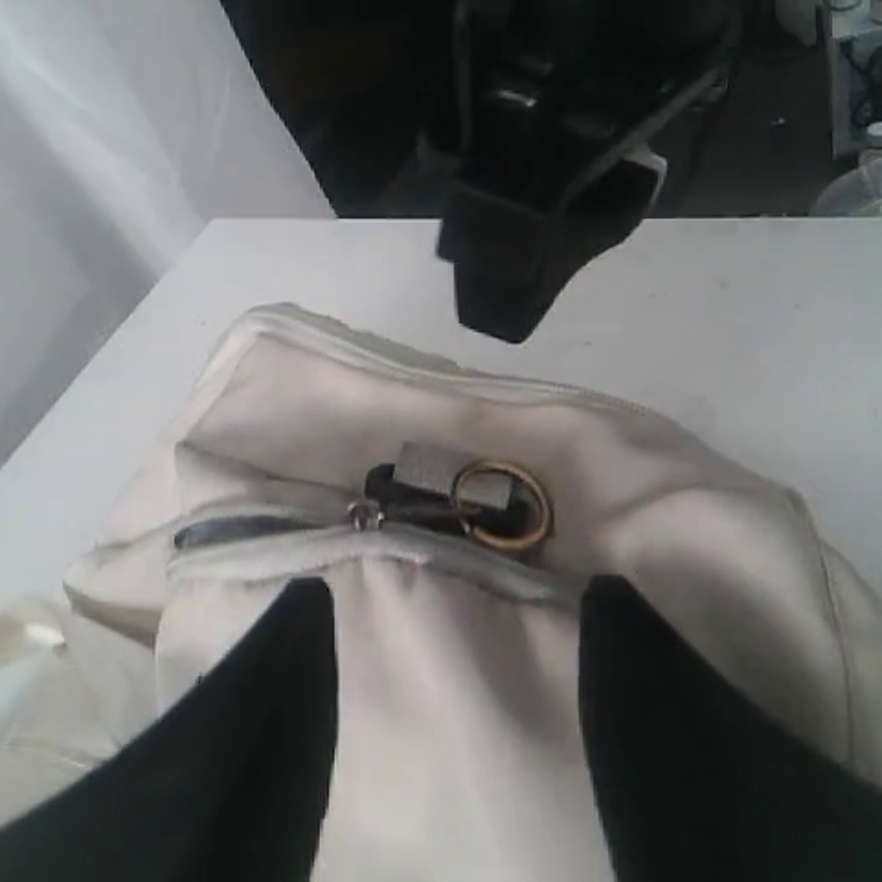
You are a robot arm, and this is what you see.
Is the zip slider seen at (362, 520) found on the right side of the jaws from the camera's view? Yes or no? no
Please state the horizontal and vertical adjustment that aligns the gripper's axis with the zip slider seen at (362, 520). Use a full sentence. The sideways and vertical offset from the gripper's axis to the zip slider seen at (362, 520) is 21 millimeters left and 34 millimeters down.
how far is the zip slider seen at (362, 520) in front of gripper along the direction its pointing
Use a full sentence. The fingertips would draw level with the zip slider seen at (362, 520) after a forward move of 98 millimeters.
